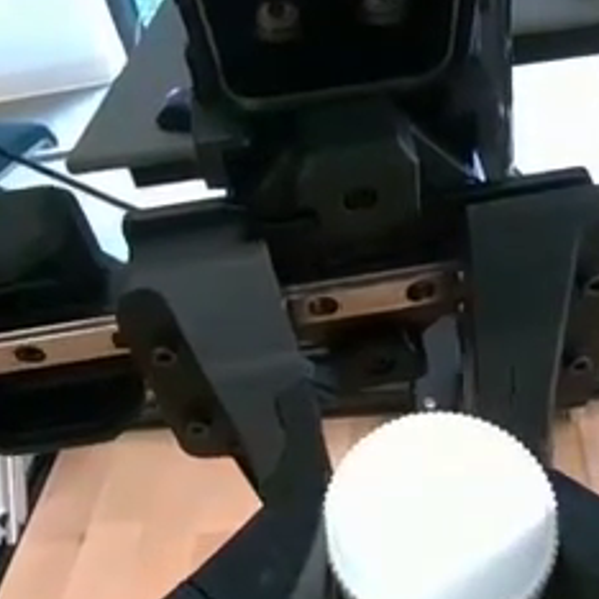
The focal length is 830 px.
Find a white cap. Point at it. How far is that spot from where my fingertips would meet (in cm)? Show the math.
Where the fingertips would meet: pixel (436, 505), depth ≈ 10.9 cm
White cap: pixel (441, 526), depth ≈ 8.9 cm
Forward = object depth - fingertip depth = 8.9 - 10.9 = -2.0 cm
Right of the fingertips ≈ -0.1 cm
Down from the fingertips ≈ -0.1 cm
Distance = √(forward² + right² + down²) = √((-2.0)² + (-0.1)² + (-0.1)²) = 2.0 cm
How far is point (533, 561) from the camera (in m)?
0.09
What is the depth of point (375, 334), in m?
0.16
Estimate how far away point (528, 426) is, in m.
0.13
